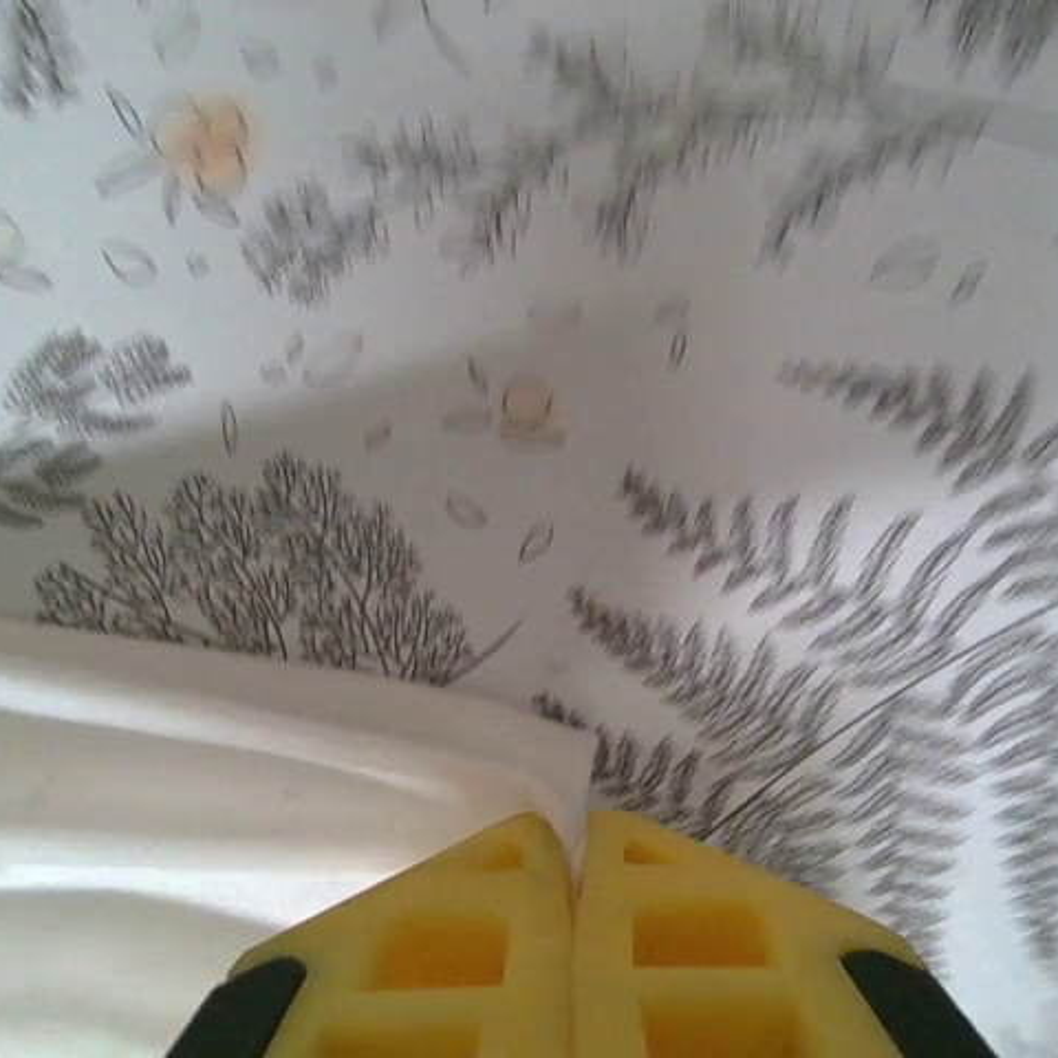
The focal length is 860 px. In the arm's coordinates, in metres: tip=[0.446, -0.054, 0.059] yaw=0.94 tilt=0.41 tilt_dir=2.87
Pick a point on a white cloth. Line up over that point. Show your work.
White cloth: pixel (91, 814)
Spot straight below the gripper: (608, 737)
Gap right in the image: about -0.083 m
Gap up in the image: about -0.011 m
Image right, in the arm's axes = (cos(yaw), sin(yaw)) = (cos(0.94), sin(0.94)) = (0.590, 0.808)
Image up, in the arm's axes = (-sin(yaw), cos(yaw)) = (-0.808, 0.590)
Move = gap right * image right + gap up * image up = -0.083 * (0.590, 0.808) + (-0.011) * (-0.808, 0.590) = (-0.040, -0.074) m
New position = tip + move = (0.446, -0.054) + (-0.040, -0.074) = (0.406, -0.128) m
Length of the move = sqrt((-0.040)^2 + (-0.074)^2) = 0.084 m
Already lined up (within 0.02 m)? 0.084 >= 0.02, so no
